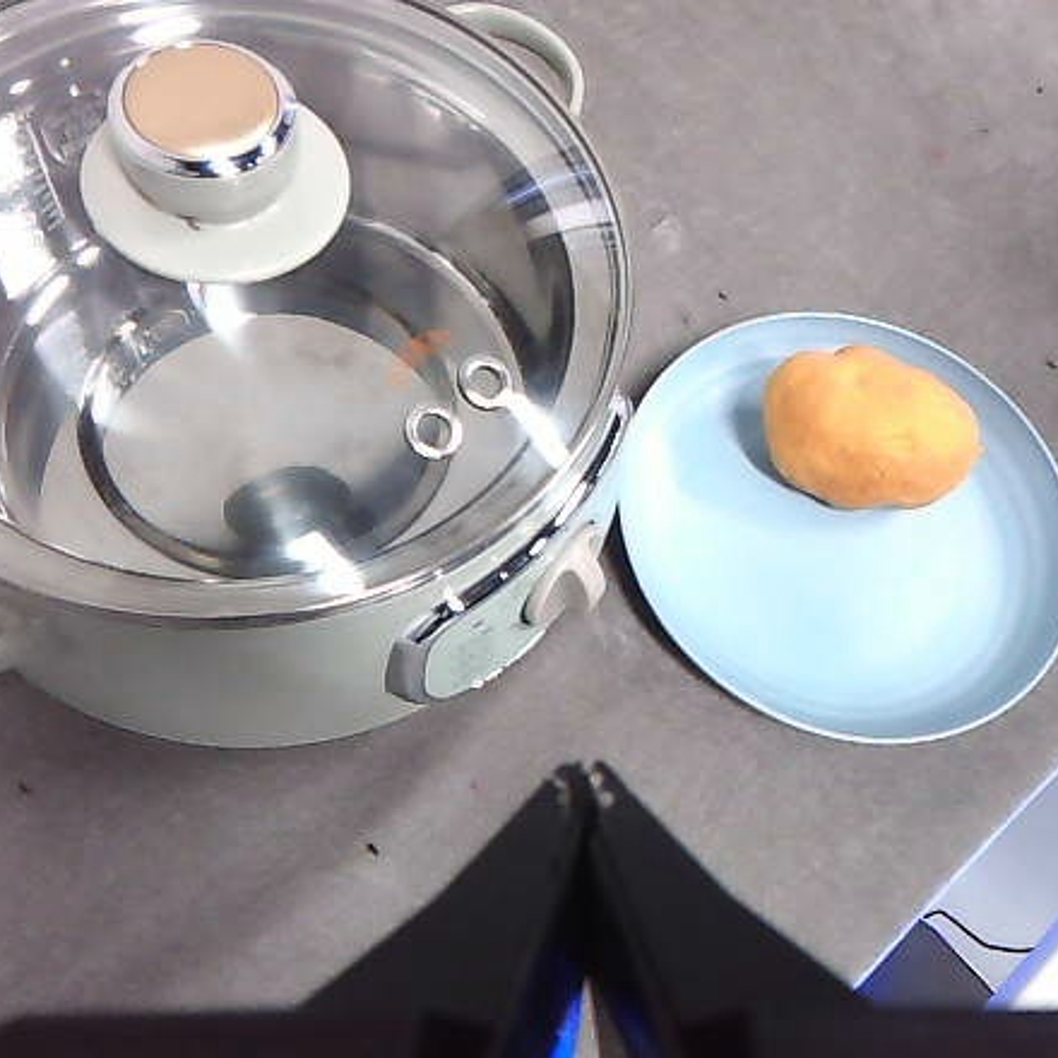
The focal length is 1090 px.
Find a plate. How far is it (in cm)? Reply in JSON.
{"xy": [857, 623], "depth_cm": 45.5}
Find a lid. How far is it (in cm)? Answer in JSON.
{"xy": [397, 234], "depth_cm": 41.0}
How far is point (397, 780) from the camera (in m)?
0.410
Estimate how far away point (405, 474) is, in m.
0.381
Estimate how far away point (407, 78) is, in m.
0.380
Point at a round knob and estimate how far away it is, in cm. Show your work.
Location: (198, 114)
Opposite edges: (114, 132), (292, 132)
Span in the image = 292 - 114 = 178 px
Actual span ≈ 4.3 cm
Depth = focal length · actual span / span in the image = 1090 · 4.3 / 178 = 26.3 cm
